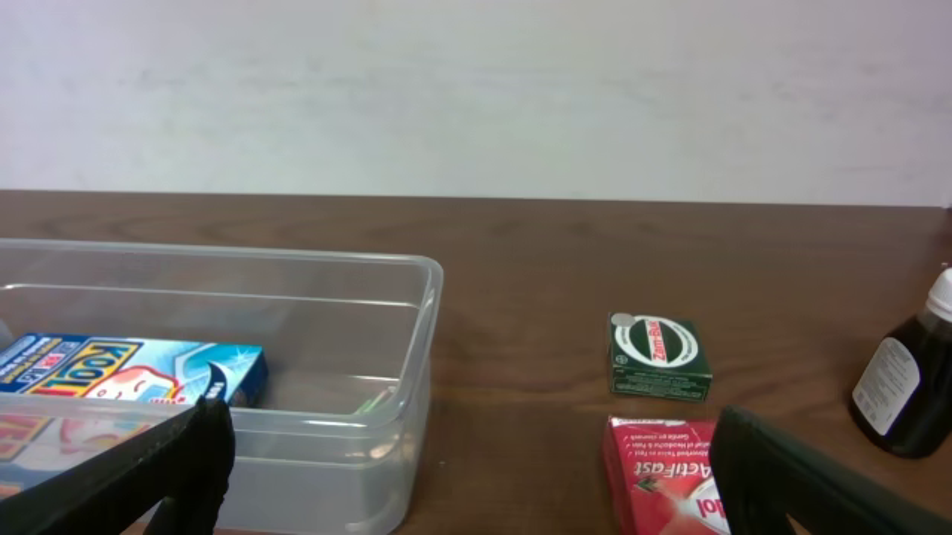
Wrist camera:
- how far do my fingers have to go to hit the red box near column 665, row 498, each way
(Unit: millimetres)
= right 90, down 121 and forward 88
- What distance along the pointing axis separates the jaws from the bottle? (Unit: millimetres)
= 145
- Is the container near column 335, row 309 still farther away than 100mm along the line the tool tip is pointing? Answer yes or no.
= yes
- How far does the arm still need to advance before the fingertips are even with the white cap? (Unit: millimetres)
= 154
